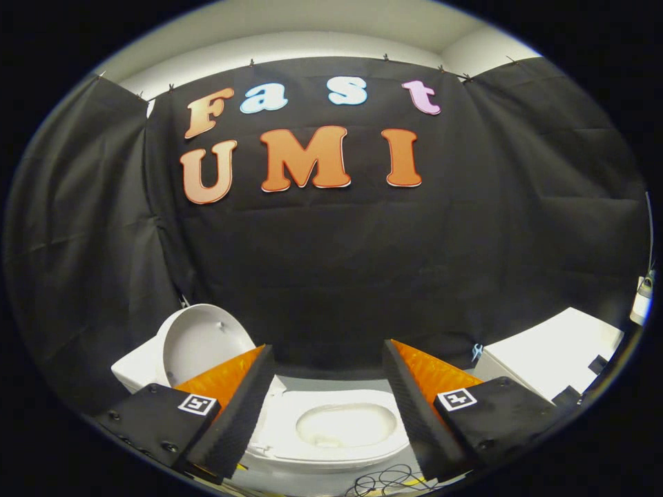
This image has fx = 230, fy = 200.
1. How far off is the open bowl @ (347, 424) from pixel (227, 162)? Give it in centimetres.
133.5cm.
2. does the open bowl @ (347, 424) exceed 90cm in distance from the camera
No.
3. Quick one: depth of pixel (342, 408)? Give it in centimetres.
51.9cm.
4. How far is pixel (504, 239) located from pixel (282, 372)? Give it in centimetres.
159.7cm.
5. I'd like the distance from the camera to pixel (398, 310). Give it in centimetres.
106.2cm.
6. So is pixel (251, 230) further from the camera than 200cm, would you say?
No.
